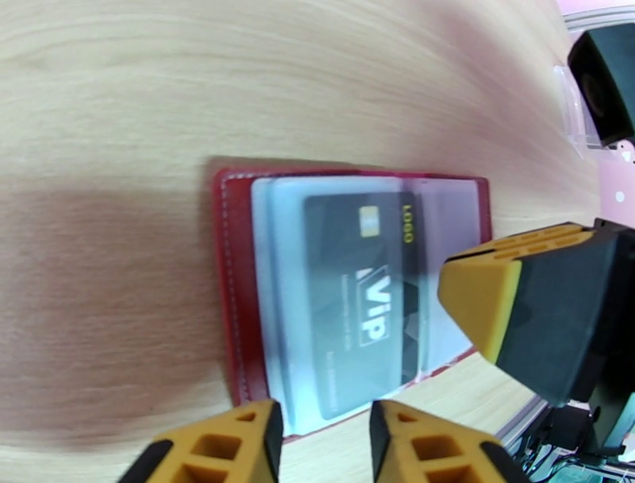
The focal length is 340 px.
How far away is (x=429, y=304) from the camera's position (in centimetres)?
14.4

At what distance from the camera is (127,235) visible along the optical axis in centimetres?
8.9

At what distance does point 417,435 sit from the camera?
0.225 feet

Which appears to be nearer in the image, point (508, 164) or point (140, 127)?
point (140, 127)

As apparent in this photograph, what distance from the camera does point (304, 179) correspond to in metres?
0.11

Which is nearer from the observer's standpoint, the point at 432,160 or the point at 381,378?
the point at 381,378

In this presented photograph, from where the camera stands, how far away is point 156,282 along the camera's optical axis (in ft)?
0.31

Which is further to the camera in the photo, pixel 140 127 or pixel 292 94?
pixel 292 94

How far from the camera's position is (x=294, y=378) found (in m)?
0.11

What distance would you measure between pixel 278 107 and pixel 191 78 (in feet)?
0.11

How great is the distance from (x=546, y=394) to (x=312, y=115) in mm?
134

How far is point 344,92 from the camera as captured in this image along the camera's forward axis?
12.7cm

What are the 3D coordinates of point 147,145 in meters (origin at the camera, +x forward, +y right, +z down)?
(0.090, -0.054, -0.032)

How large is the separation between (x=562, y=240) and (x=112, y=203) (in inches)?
5.96

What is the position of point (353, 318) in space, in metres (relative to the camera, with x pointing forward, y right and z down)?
(0.119, 0.012, 0.025)

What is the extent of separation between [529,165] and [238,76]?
23.6 cm

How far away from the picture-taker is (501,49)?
0.21 meters
